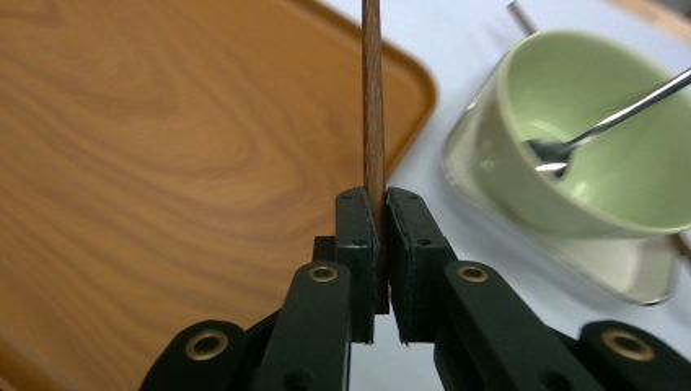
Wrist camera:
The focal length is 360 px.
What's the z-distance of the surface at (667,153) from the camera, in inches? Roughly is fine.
about 8 inches
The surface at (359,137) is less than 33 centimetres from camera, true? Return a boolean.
true
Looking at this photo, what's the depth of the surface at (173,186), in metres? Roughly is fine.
about 0.18 metres
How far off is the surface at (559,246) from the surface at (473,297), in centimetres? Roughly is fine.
about 19 centimetres
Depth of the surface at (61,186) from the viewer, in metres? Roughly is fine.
about 0.17 metres
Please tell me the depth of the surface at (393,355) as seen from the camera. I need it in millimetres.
about 170 millimetres
